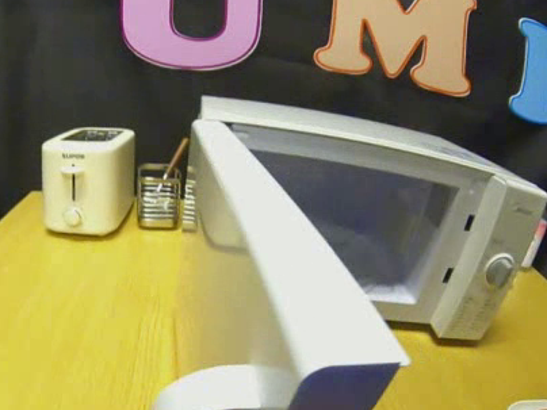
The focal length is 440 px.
How much deeper does the white microwave seen at [463, 232] sit in the image than the wooden table seen at [3, 367] in mm? No need to be exact. Digits only.
Answer: 164
Can you estimate how far the white toaster seen at [88, 180] is from point [332, 405] in mm? No need to be exact. Digits only.
Answer: 578
closest to cam between point [312, 38] and the white toaster seen at [88, 180]?
Answer: white toaster seen at [88, 180]
Point [107, 199]: more than 880 mm from the lens or not?
Answer: No
Distance between point [107, 199] and the wooden table seen at [3, 367] please
[mm] No need to be exact. Digits only.
Answer: 351
Tell me the distance from the viewpoint to point [26, 187]. [mm] No need to be exact. Digits only.
Answer: 827
